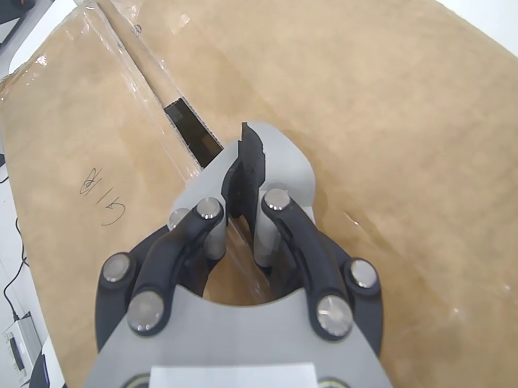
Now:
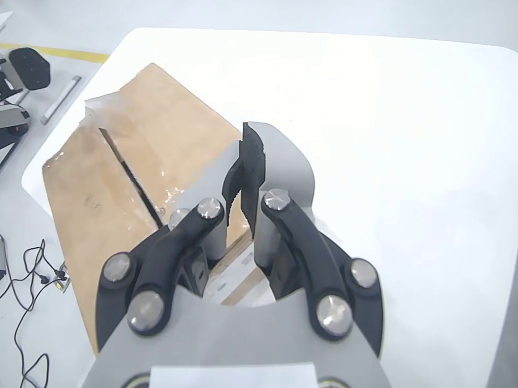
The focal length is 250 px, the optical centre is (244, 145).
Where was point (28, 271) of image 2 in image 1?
hidden
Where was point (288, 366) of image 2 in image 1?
on the gripper
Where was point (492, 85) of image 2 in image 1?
out of view
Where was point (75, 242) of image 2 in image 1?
[42, 255]
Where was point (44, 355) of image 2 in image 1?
hidden
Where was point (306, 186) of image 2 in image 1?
moved
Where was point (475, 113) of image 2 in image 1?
out of view
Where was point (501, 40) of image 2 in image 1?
out of view
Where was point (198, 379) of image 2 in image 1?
on the gripper
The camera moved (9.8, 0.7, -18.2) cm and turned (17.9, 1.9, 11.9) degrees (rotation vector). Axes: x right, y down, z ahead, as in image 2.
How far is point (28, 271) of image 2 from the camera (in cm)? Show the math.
Match in image 1: hidden, so can't triangulate
Depth ≈ 131.5 cm
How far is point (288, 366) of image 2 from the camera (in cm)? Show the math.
Match in image 1: it moves with the camera, so can't triangulate
Depth ≈ 4.9 cm
